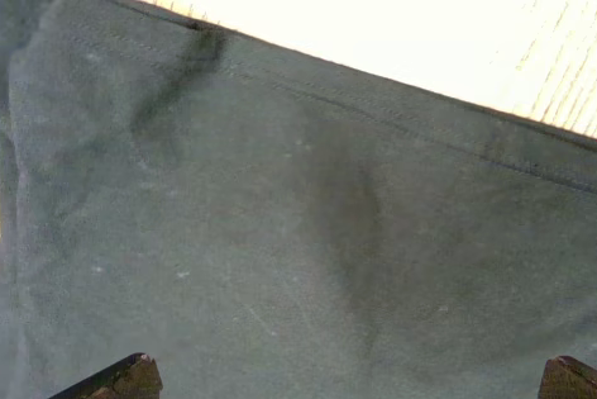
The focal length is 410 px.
I need the distance from the fingertips to the black cloth near (290, 223). Use centimetres. 12.2
